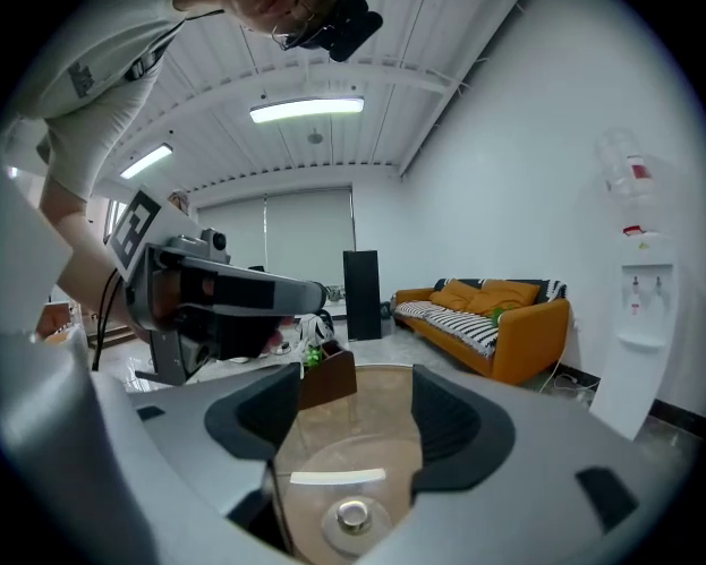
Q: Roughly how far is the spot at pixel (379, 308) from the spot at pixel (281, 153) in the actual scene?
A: 3.09 metres
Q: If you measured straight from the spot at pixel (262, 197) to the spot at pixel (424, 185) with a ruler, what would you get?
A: 3.27 metres
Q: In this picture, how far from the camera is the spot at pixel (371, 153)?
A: 2.73 metres
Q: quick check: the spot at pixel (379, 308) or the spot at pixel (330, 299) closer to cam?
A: the spot at pixel (379, 308)
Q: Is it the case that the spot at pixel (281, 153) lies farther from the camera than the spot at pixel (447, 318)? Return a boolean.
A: true
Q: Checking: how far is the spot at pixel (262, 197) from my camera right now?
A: 3.26 metres
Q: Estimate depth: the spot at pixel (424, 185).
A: 2.50 metres
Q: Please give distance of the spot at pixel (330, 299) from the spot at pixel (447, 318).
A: 2.26 metres
